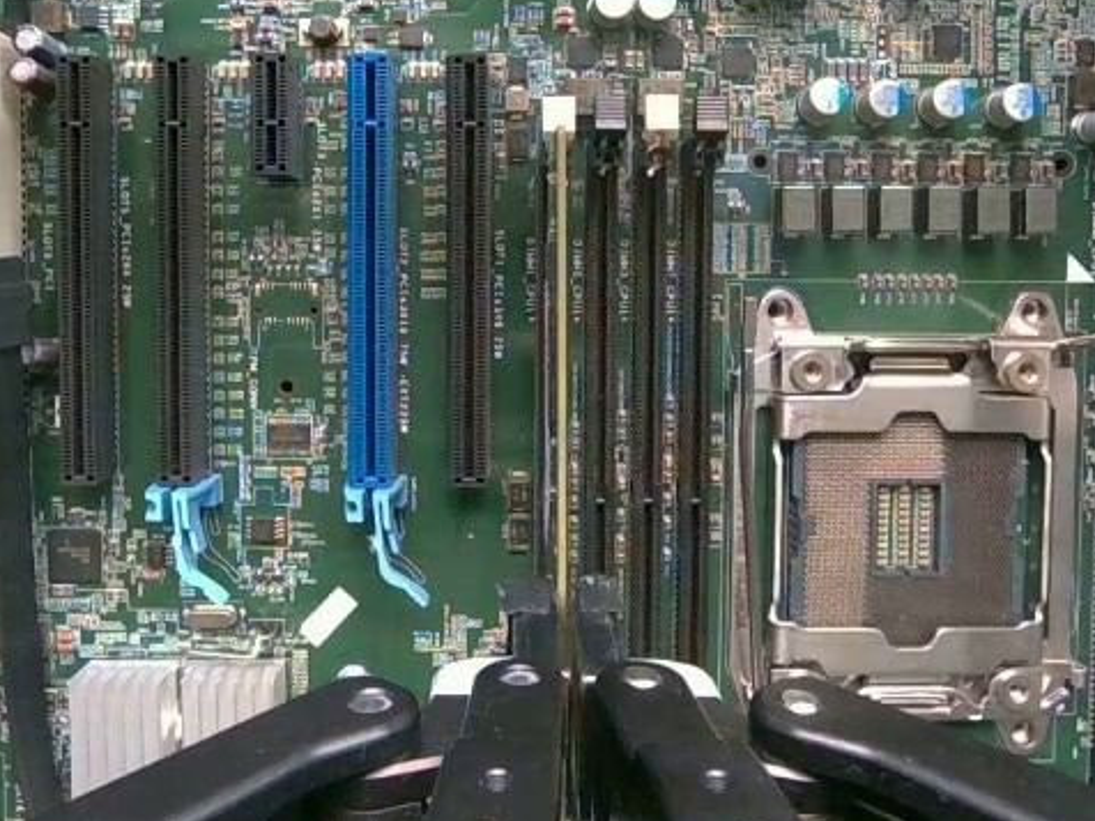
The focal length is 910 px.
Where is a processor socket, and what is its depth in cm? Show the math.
Location: (912, 516)
Opposite edges: (737, 520), (1076, 523)
Size in the image = √((1076 − 737)² + (523 − 520)²) = 339 px
True size ≈ 7.5 cm
Depth = focal length × true size / size in the image = 910 × 7.5 / 339 = 20.1 cm
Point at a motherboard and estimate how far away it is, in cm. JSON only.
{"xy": [307, 417], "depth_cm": 19.7}
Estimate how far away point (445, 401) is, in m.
0.198
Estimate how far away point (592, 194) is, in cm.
19.3
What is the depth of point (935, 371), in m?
0.195
